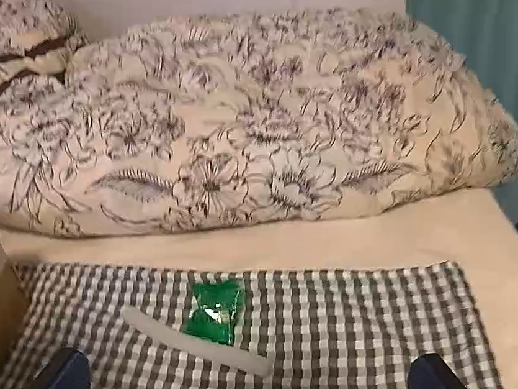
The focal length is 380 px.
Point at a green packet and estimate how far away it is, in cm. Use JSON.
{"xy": [218, 300], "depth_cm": 41.3}
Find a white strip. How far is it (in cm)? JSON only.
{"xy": [225, 356], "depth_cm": 38.5}
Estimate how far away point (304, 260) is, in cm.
49.4
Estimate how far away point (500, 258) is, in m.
0.444
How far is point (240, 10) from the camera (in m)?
1.008
